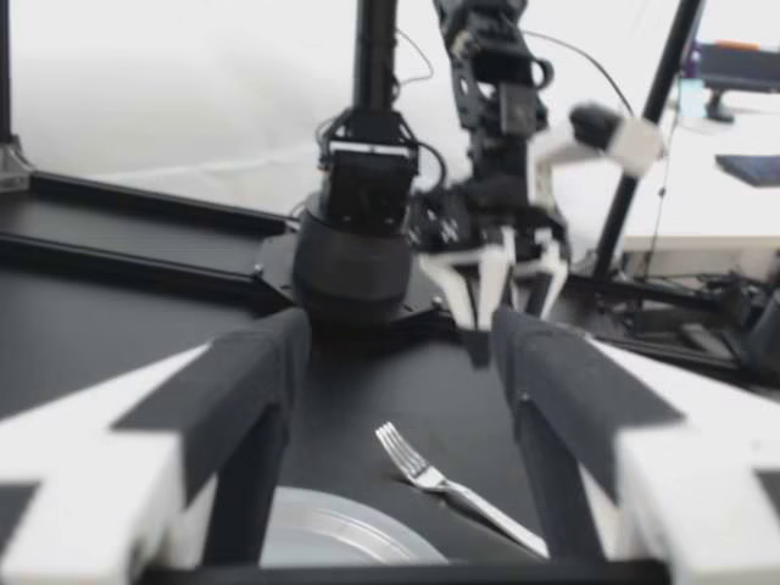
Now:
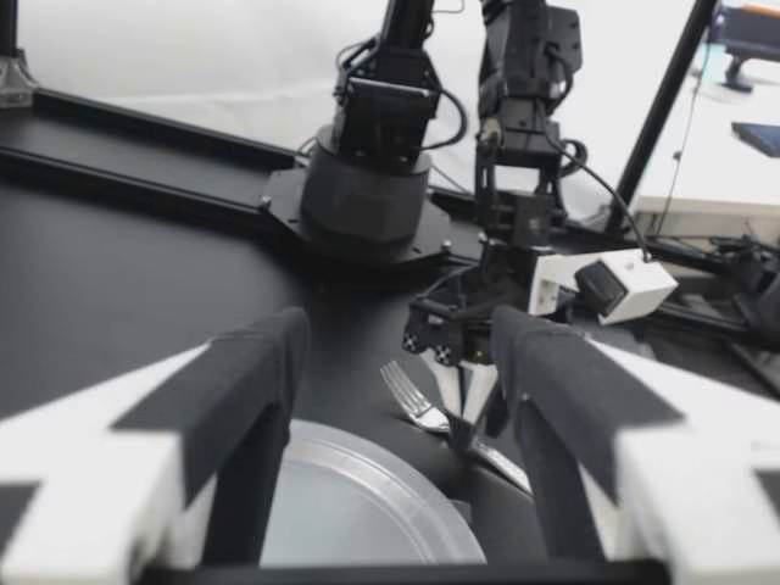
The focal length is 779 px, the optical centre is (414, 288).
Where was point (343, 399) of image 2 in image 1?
[340, 463]
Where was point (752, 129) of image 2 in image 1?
[736, 161]
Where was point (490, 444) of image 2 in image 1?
[487, 500]
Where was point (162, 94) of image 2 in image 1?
[155, 168]
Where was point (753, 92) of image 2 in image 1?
[735, 121]
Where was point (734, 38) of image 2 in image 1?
[711, 73]
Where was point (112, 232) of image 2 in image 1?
[111, 310]
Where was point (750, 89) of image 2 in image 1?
[731, 119]
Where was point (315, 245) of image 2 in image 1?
[308, 310]
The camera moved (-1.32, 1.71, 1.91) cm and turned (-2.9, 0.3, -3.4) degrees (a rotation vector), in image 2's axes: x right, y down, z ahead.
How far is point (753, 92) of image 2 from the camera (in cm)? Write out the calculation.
Same point in image 1: (735, 121)
Lens distortion: small
With the camera's turn undone = (735, 121) rotated by (2.9, -0.3, 3.4) degrees = (745, 99)
Parallax in x = 745 - 753 = -8 px, too small to triangulate
Depth ≈ 200.7 cm
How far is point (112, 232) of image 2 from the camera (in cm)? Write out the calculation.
Same point in image 1: (111, 310)
Lens distortion: small
With the camera's turn undone = (111, 310) rotated by (2.9, -0.3, 3.4) degrees = (107, 252)
Parallax in y = 252 - 232 = 20 px
Pixels from centre = 252 - 288 = -36 px
Depth = (focal length * move down - pixels from centre * move ahead) / parallax = (779 * 1.71 - (-36) * 1.91) / 20 = (1332.09 - (-68.76)) / 20 = 1400.85 / 20 = 70.0 cm
